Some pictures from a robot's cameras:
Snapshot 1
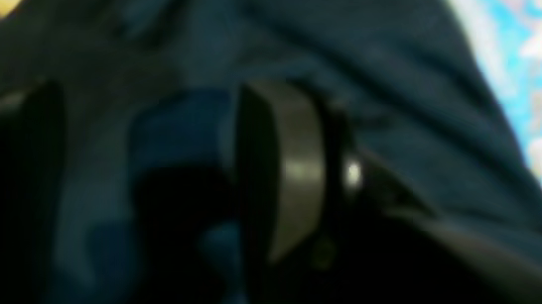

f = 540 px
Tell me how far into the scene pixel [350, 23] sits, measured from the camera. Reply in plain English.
By my estimate, pixel [350, 23] is 15.2 centimetres from the camera.

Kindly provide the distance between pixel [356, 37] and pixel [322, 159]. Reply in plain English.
The straight-line distance between pixel [356, 37] and pixel [322, 159] is 7.2 centimetres.

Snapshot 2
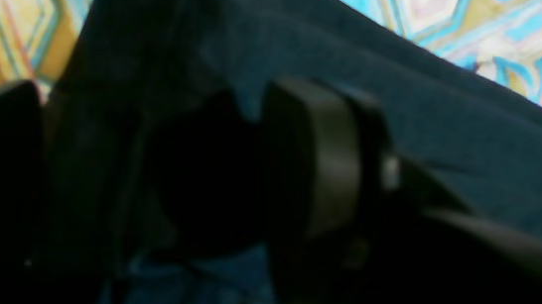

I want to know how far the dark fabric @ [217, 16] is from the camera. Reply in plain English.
From where the picture was taken, the dark fabric @ [217, 16] is about 12.8 centimetres away.

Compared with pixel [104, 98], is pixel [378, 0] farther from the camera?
yes

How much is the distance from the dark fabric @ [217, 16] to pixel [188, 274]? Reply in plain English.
From the dark fabric @ [217, 16] to pixel [188, 274] it is 6.2 centimetres.

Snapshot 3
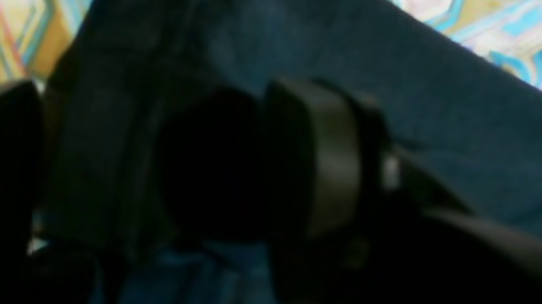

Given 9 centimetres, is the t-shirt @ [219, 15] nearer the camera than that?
no

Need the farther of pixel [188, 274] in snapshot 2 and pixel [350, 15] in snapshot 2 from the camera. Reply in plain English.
Checking pixel [188, 274] in snapshot 2 against pixel [350, 15] in snapshot 2, the farther from the camera turns out to be pixel [350, 15] in snapshot 2.

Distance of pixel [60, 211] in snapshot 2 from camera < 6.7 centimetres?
no

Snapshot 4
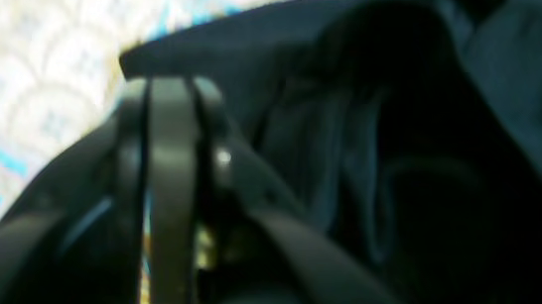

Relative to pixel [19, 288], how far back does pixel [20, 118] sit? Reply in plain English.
Compared with pixel [19, 288], pixel [20, 118] is farther from the lens by 13.1 centimetres.

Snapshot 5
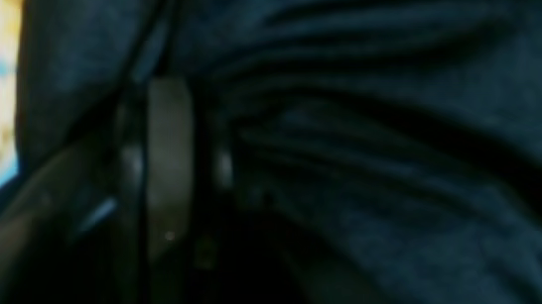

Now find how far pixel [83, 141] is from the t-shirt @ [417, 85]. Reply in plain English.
Going straight from the t-shirt @ [417, 85] to pixel [83, 141] covers 9.2 centimetres.

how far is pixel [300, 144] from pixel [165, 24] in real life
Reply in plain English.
Pixel [165, 24] and pixel [300, 144] are 4.4 centimetres apart.

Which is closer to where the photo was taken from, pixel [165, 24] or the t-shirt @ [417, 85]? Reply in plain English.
Weighing pixel [165, 24] against the t-shirt @ [417, 85] for camera distance, the nearer is pixel [165, 24].

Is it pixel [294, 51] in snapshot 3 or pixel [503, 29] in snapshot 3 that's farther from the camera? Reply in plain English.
Seen from the camera, of pixel [294, 51] in snapshot 3 and pixel [503, 29] in snapshot 3 the further one is pixel [503, 29] in snapshot 3.

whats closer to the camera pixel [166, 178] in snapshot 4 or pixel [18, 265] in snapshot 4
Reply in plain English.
Looking at pixel [166, 178] in snapshot 4 and pixel [18, 265] in snapshot 4, what sits nearer the lens is pixel [18, 265] in snapshot 4.

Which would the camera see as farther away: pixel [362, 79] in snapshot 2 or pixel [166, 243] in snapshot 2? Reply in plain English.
Between pixel [362, 79] in snapshot 2 and pixel [166, 243] in snapshot 2, the object deeper in the scene is pixel [362, 79] in snapshot 2.

